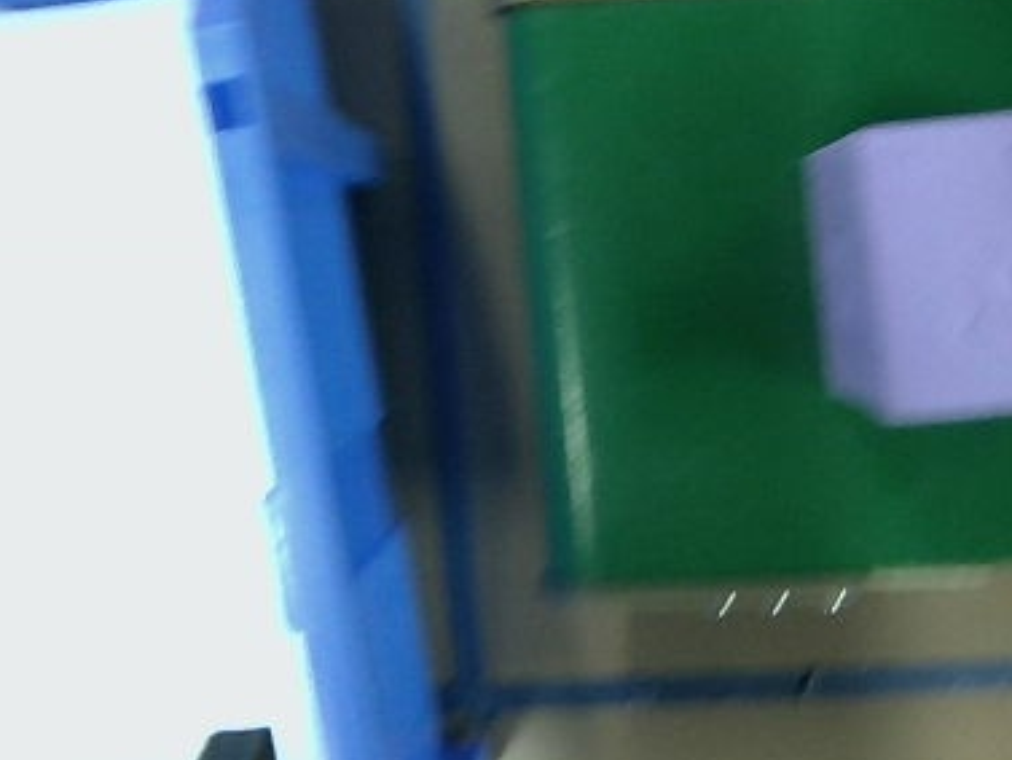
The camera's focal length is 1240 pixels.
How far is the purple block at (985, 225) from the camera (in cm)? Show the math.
Actual size ≈ 6.4 cm
Endpoints: (974, 116), (1006, 415)
Apparent size = √((1006 - 974)² + (415 - 116)²) = 301 px
Depth = focal length · actual size / apparent size = 1240 · 6.4 / 301 = 26.4 cm
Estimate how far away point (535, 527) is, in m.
0.381
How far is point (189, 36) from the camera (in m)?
0.243
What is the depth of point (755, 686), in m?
0.380
